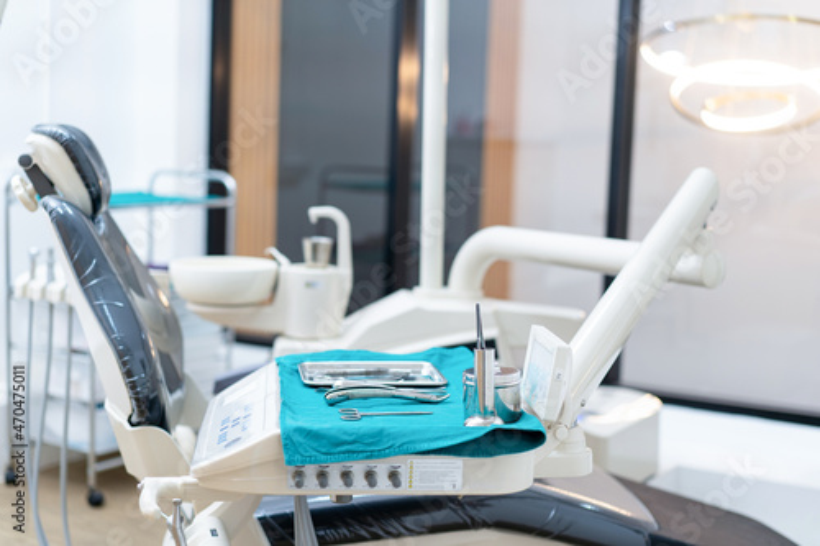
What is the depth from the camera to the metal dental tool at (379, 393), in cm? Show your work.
Edge pixels: (324, 396), (449, 394)
True span across the view ≈ 18.4 cm
Span in the image = √((449 − 324)² + (396 − 394)²) = 125 px
Focal length ≈ 970 px
Depth = focal length × true span / span in the image = 970 × 18.4 / 125 = 142.8 cm
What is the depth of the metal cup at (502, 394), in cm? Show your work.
Edge pixels: (497, 364), (497, 424)
True span across the view ≈ 8.3 cm
Span in the image = 424 − 364 = 60 px
Depth = focal length × true span / span in the image = 970 × 8.3 / 60 = 134.2 cm
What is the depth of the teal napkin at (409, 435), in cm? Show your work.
Edge pixels: (280, 436), (542, 425)
True span across the view ≈ 35.0 cm
Span in the image = √((542 − 280)² + (436 − 425)²) = 262 px
Depth = focal length × true span / span in the image = 970 × 35.0 / 262 = 129.6 cm
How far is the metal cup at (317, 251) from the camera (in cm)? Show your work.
Edge pixels: (317, 235), (317, 267)
True span across the view ≈ 9.1 cm
Span in the image = 267 − 235 = 32 px
Depth = focal length × true span / span in the image = 970 × 9.1 / 32 = 275.8 cm
